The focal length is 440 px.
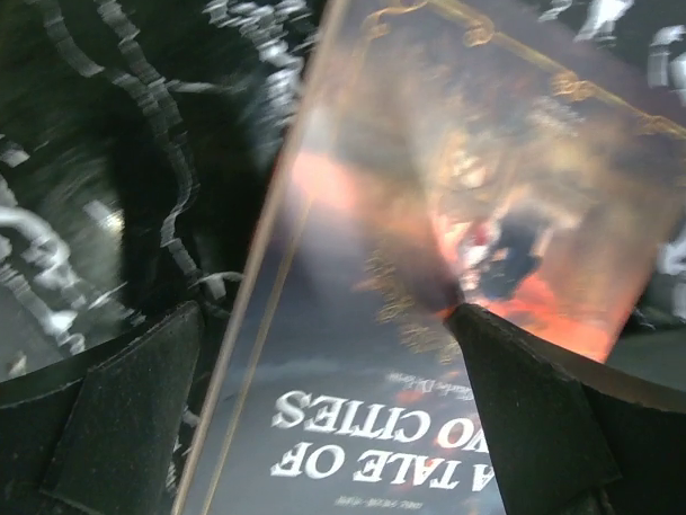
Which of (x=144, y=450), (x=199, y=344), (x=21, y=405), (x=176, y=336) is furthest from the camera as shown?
(x=199, y=344)

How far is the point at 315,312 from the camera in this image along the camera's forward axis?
0.449 ft

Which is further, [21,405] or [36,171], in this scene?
[36,171]

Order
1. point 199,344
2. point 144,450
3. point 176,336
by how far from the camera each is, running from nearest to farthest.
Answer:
point 144,450, point 176,336, point 199,344

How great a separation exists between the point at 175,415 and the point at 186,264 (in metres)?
0.049

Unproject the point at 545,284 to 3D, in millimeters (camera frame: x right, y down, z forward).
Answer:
(72, 10, 157)

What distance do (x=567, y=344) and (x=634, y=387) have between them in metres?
0.095

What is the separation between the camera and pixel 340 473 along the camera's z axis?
0.159 meters

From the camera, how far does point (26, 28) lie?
0.119m

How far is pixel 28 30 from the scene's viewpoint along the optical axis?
0.119 m

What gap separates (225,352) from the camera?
134 mm

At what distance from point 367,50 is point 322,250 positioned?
2.24 inches

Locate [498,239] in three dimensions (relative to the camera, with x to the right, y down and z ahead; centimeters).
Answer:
(5.1, -0.6, 14.5)

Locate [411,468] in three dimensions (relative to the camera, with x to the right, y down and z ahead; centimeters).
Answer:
(2.6, 8.1, 16.7)

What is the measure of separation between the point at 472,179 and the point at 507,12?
0.047 m

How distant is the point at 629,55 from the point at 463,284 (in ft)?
0.350

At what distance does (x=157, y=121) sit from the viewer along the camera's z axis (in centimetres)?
13.3

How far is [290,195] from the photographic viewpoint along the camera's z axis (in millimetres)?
124

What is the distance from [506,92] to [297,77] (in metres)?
0.064

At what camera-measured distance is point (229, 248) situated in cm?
14.9

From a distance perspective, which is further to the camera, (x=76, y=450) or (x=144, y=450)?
(x=144, y=450)

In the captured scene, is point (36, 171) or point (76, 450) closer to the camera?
point (76, 450)

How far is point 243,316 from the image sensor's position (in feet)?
0.432
